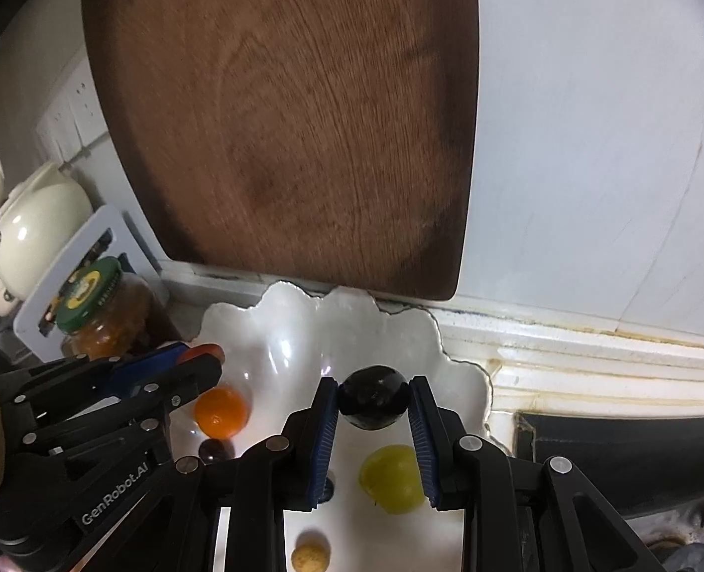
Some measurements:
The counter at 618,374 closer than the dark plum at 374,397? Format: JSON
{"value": false}

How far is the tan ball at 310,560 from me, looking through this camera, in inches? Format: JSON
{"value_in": 5.4}

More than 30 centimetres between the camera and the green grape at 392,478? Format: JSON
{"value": false}

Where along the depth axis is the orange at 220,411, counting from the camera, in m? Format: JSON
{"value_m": 0.212}

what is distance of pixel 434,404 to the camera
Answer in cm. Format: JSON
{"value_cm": 9.6}

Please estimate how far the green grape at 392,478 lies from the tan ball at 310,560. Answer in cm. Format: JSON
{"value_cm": 8.3}

